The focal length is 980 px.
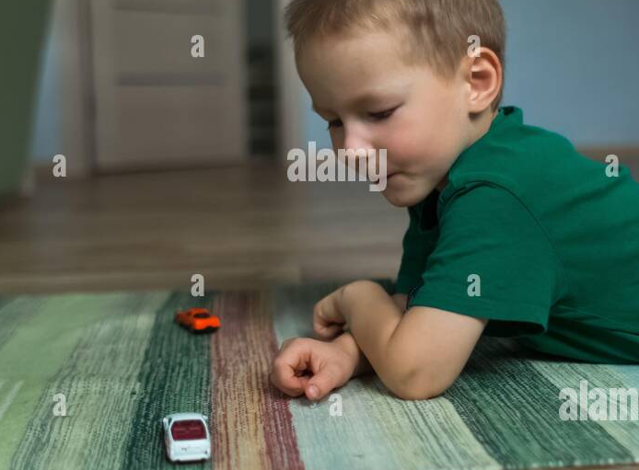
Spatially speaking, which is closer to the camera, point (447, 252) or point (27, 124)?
point (447, 252)

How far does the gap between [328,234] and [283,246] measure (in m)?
0.16

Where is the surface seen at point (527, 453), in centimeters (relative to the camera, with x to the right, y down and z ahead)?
(15, 16, 73)

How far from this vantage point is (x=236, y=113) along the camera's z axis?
4.33 m

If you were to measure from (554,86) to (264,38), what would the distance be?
3951mm

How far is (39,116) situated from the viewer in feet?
12.4

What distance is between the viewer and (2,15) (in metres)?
2.14

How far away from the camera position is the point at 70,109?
3798 millimetres

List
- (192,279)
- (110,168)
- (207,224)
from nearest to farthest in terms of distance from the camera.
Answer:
1. (192,279)
2. (207,224)
3. (110,168)

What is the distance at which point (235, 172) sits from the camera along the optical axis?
12.7ft

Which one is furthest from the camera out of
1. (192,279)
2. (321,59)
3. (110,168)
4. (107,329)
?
(110,168)

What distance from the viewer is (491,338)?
1.09 m

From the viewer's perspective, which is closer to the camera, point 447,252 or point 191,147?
point 447,252

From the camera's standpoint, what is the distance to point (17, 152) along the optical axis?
2.53 m

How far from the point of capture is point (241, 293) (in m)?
1.40

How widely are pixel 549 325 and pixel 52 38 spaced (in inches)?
124

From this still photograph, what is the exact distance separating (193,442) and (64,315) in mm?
570

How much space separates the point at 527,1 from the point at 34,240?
8.73 feet

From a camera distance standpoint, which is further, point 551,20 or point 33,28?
point 551,20

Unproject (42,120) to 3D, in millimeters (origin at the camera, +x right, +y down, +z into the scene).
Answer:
(-1065, -444, 3795)

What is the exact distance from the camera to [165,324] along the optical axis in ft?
3.95

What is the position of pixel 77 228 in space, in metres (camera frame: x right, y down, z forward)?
(-0.55, -0.01, 2.23)

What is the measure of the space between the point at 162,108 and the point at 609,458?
353 cm
